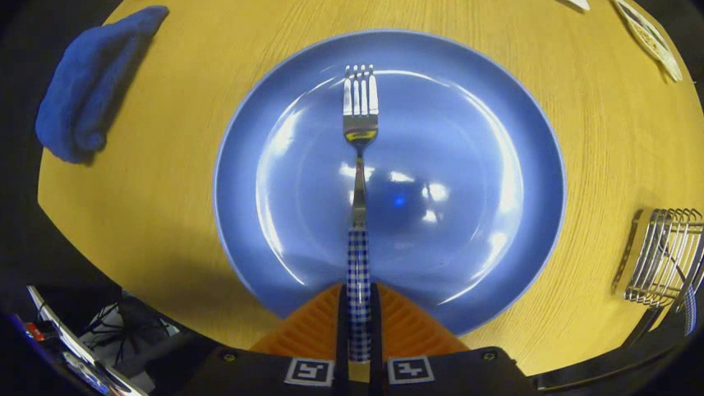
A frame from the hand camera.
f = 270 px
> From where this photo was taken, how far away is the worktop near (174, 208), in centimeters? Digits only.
18
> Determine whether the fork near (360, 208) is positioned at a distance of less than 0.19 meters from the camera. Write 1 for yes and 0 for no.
1
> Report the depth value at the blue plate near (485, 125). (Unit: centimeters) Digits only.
15
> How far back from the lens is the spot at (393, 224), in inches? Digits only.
6
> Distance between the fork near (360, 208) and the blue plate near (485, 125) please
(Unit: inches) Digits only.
4
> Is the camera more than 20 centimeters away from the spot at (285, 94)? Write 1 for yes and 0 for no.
0
